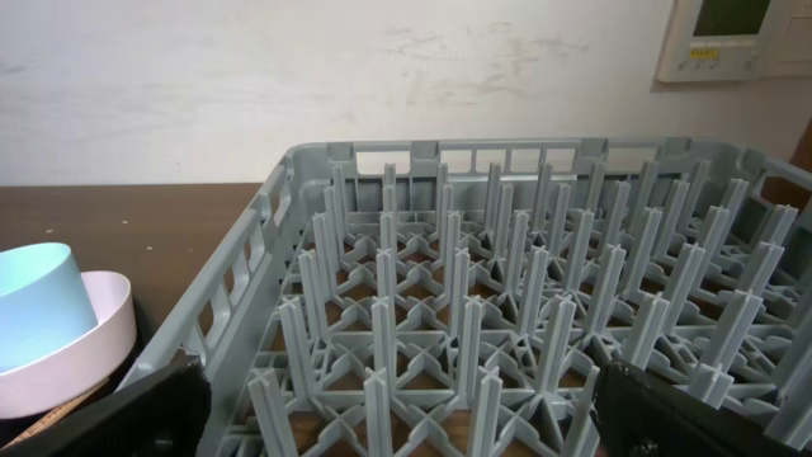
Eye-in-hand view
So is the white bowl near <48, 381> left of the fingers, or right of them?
left
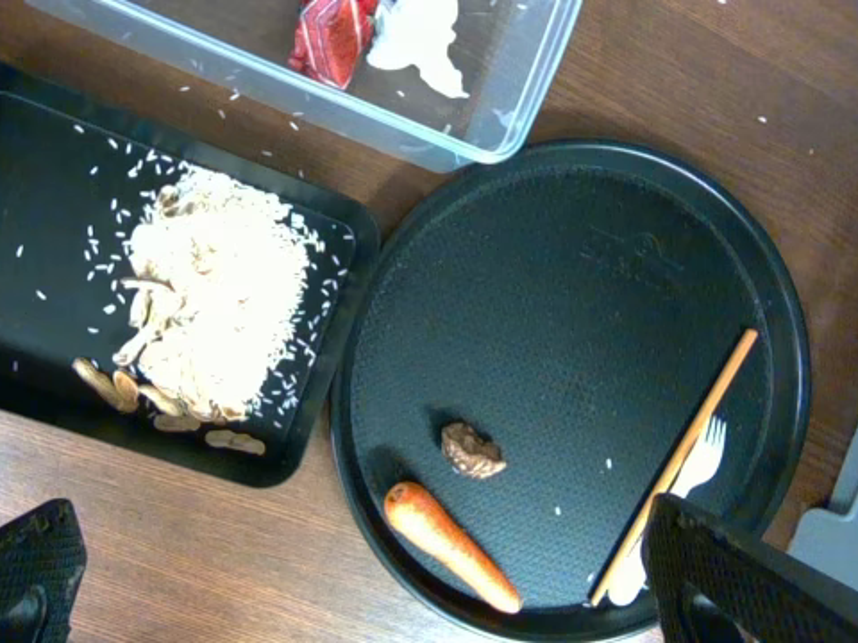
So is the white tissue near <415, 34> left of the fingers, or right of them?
right
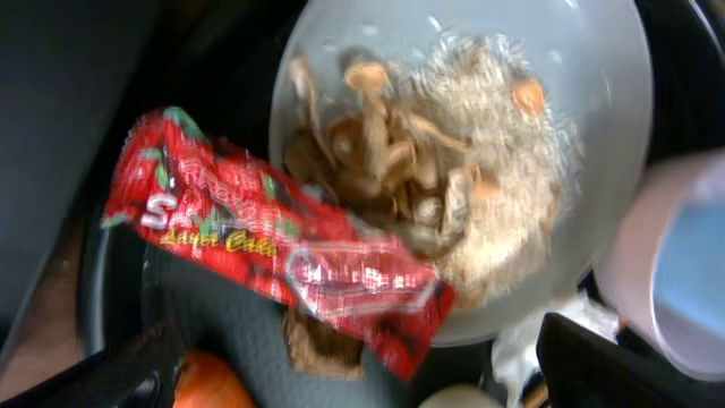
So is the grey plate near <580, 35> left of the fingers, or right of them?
right
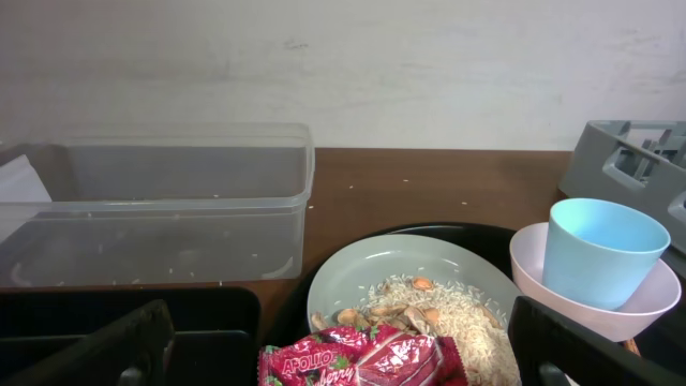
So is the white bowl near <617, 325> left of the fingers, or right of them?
right
